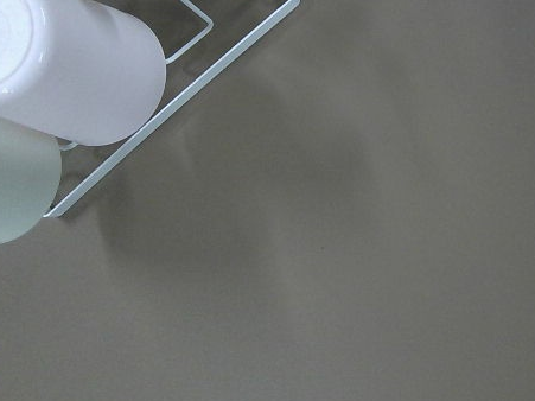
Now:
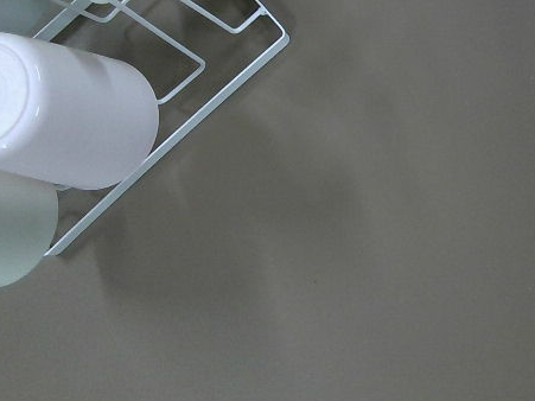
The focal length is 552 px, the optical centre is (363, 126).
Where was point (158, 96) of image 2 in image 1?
[165, 54]
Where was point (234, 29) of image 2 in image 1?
out of view
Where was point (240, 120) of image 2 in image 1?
[247, 82]
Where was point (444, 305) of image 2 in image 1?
[453, 274]
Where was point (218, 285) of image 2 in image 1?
[223, 250]
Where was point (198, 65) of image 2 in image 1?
[206, 25]
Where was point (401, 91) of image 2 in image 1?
[414, 56]
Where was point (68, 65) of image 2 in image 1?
[73, 10]
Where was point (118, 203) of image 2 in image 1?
[121, 165]
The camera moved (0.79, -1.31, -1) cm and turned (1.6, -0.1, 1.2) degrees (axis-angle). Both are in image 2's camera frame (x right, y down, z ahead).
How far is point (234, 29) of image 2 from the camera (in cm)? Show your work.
In image 1: out of view, so can't triangulate
Depth by eye ~ 38.7 cm
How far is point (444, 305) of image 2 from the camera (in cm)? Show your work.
In image 1: (453, 274)
Lens distortion: small
With the camera's turn undone = (453, 274) rotated by (-1.6, 0.1, -1.2) degrees = (458, 289)
Parallax in y = 289 - 305 = -16 px
Pixels from centre = 289 - 126 = 163 px
Depth = (focal length * move down - pixels from centre * move ahead) / parallax = (552 * (-1.31) - 163 * (-1)) / (-16) = (-723.12 - (-163)) / (-16) = -560.12 / (-16) = 35.0 cm
